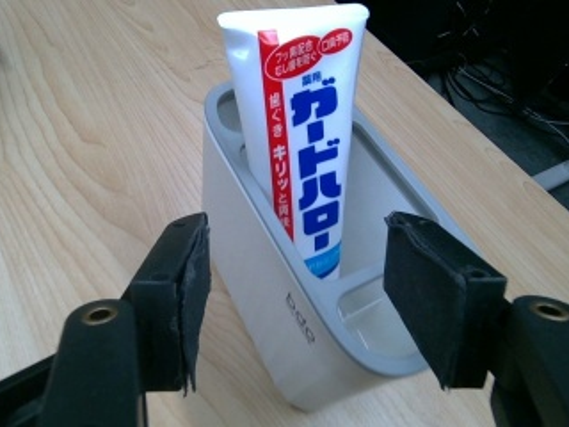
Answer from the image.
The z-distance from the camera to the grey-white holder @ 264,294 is 18.1 centimetres.
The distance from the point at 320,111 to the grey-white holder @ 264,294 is 8.7 centimetres.
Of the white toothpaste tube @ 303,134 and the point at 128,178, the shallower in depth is the white toothpaste tube @ 303,134.
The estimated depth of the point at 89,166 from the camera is 27.9 centimetres.
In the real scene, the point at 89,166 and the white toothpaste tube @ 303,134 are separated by 20.1 centimetres, point to point.
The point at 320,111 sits 14.7 centimetres from the camera.
